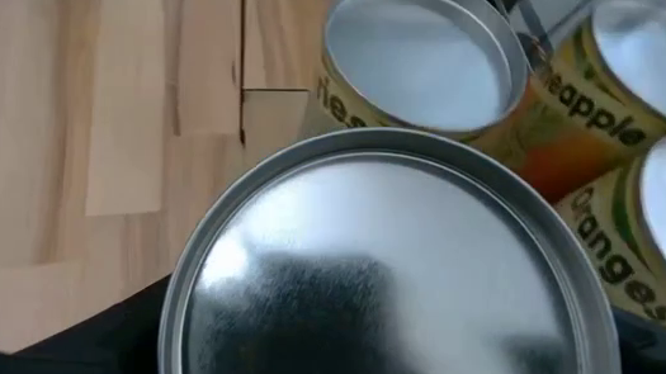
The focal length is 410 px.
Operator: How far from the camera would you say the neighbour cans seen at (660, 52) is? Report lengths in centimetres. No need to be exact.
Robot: Depth: 15 centimetres.
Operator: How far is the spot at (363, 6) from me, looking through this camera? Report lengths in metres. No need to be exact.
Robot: 0.13 metres from the camera.
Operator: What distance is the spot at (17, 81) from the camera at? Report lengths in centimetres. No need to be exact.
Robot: Maybe 25 centimetres.
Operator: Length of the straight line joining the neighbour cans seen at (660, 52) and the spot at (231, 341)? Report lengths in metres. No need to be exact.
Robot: Roughly 0.18 metres in a straight line.
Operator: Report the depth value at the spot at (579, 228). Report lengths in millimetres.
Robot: Maybe 139 millimetres.
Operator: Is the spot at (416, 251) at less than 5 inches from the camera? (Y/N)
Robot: Y
